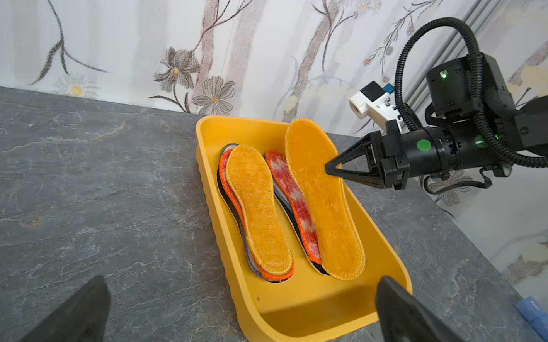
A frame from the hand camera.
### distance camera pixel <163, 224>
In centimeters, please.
35.3 centimeters or so.

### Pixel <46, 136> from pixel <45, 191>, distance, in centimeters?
Around 10.6 centimeters.

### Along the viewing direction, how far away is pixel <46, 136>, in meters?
Close to 0.361 meters.

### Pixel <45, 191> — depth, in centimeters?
30.9 centimeters, roughly.

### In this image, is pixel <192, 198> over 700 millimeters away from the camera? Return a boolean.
false

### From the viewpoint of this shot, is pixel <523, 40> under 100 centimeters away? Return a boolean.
true

